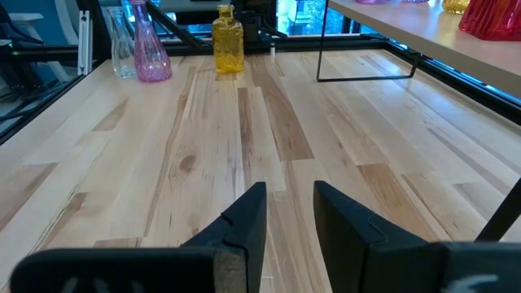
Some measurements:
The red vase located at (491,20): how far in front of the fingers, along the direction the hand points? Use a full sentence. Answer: In the gripper's forward direction, the gap from the tips to the red vase located at (491,20) measures 0.140 meters.
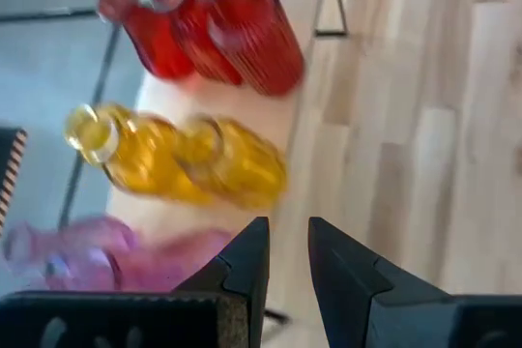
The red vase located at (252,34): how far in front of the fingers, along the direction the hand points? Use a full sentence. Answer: In the gripper's forward direction, the gap from the tips to the red vase located at (252,34) measures 0.152 meters.
